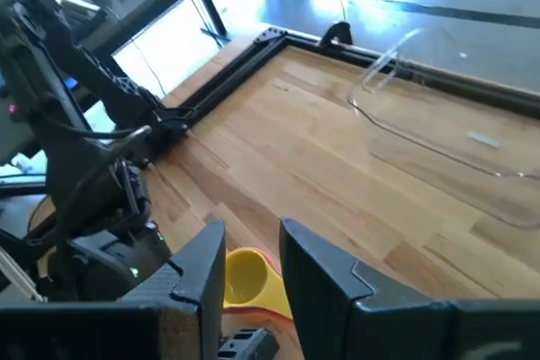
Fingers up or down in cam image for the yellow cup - down
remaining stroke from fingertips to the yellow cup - 245 mm
